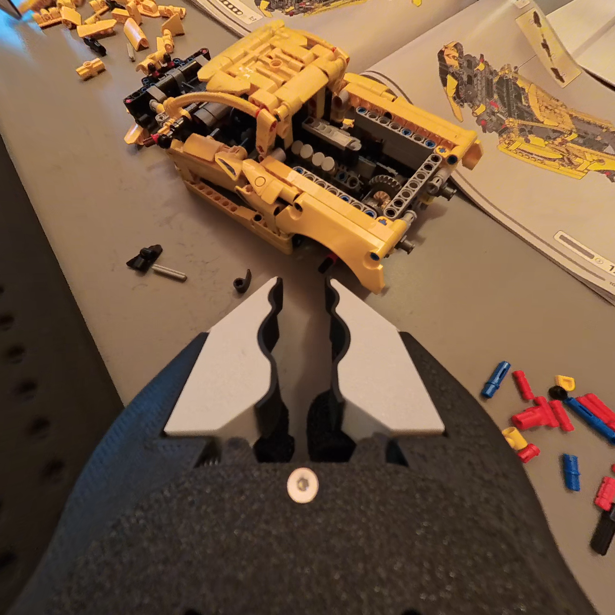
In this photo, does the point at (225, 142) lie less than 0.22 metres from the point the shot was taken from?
Yes.
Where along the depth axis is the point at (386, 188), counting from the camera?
Its depth is about 16.6 centimetres.
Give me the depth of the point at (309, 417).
Around 14.1 centimetres.
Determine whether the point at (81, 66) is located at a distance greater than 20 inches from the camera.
No.
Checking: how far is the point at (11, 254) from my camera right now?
15.8 centimetres or so.
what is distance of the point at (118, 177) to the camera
20.1 centimetres, roughly.
